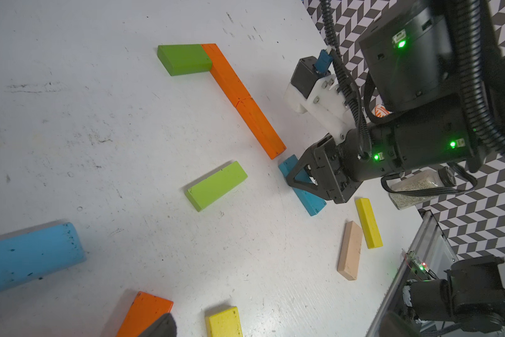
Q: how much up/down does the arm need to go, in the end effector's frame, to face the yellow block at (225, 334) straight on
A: 10.2 centimeters down.
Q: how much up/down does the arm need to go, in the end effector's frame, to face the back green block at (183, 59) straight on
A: 11.8 centimeters up.
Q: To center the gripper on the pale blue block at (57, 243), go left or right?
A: Left.
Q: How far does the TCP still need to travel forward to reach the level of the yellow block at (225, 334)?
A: Around 5.7 centimeters.
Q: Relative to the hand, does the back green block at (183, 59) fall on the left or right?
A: Left.
